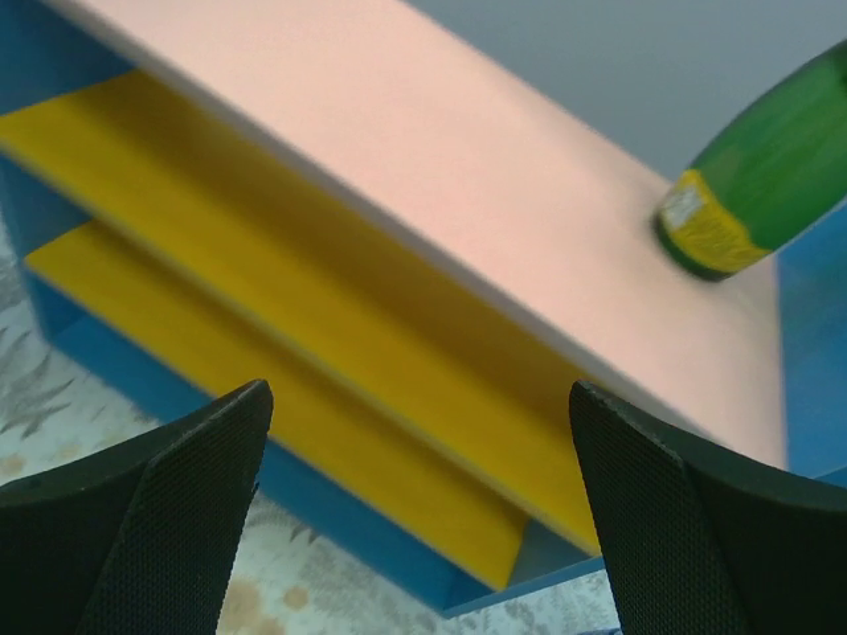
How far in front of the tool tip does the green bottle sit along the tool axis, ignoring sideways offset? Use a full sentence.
The axial distance from the jaws to the green bottle is 140 mm.
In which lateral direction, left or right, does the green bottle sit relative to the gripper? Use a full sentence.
Compared with the jaws, the green bottle is off to the right.
